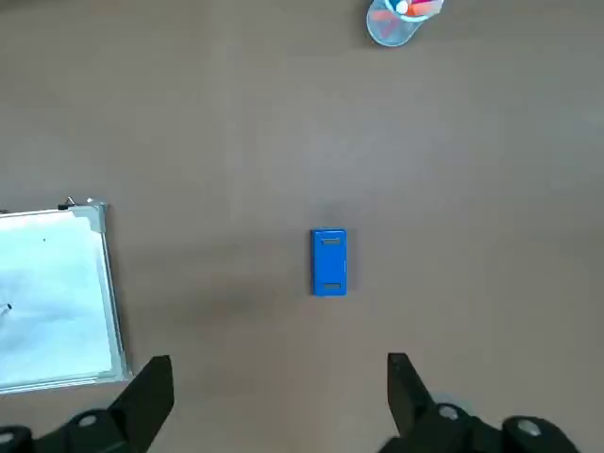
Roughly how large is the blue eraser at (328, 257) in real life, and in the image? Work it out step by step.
Real span ≈ 11.0 cm
Edges: (328, 228), (328, 295)
Span in pixels = 295 - 228 = 67 px
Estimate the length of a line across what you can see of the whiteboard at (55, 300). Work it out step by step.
Real span ≈ 29.0 cm
Edges: (46, 212), (64, 385)
Span in pixels = sqrt((64 - 46)^2 + (385 - 212)^2) = 174 px
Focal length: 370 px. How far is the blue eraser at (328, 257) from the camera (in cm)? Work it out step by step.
Distance = focal length * real span / span in pixels = 370 * 11.0 / 67 = 60.7 cm
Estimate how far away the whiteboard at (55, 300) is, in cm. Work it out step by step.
Distance = focal length * real span / span in pixels = 370 * 29.0 / 174 = 61.7 cm
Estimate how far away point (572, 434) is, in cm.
67.4
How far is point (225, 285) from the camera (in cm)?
61.2
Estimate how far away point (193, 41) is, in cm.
56.9
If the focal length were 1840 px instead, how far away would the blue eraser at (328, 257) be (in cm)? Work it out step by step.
Distance = focal length * real span / span in pixels = 1840 * 11.0 / 67 = 302.1 cm
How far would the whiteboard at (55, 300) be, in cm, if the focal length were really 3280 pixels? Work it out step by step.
Distance = focal length * real span / span in pixels = 3280 * 29.0 / 174 = 546.7 cm
